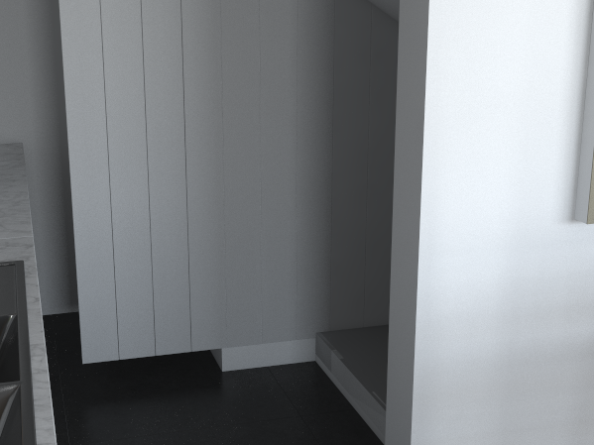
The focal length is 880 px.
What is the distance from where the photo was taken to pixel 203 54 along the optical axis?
3.35 metres

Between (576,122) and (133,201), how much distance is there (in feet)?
5.48

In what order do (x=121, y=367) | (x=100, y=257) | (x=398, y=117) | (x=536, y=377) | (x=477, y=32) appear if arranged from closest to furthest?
(x=477, y=32) → (x=398, y=117) → (x=536, y=377) → (x=100, y=257) → (x=121, y=367)

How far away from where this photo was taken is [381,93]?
362cm

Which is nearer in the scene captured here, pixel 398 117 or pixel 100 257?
pixel 398 117

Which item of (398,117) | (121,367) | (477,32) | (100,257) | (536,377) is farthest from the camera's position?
(121,367)

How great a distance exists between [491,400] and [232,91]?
1.51 metres

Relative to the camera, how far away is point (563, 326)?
269 centimetres

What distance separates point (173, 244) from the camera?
351 centimetres

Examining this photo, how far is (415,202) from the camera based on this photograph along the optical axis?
97.1 inches

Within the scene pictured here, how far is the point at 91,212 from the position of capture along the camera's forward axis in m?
3.37

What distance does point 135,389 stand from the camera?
356 centimetres

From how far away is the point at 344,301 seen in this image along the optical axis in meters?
3.83

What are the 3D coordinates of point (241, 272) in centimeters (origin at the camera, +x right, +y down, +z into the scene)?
(-23, 21, 364)

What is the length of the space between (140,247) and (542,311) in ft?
5.14

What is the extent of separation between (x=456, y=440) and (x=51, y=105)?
8.01 ft

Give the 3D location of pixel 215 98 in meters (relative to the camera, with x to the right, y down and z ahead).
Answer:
(-0.32, -0.48, 3.41)

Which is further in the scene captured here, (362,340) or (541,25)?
(362,340)

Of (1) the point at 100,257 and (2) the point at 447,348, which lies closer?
(2) the point at 447,348

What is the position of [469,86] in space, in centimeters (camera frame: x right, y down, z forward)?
(45, -36, 239)

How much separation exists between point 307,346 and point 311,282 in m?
0.29

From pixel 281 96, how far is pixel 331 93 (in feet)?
0.69

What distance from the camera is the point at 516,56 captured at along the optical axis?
2405 millimetres
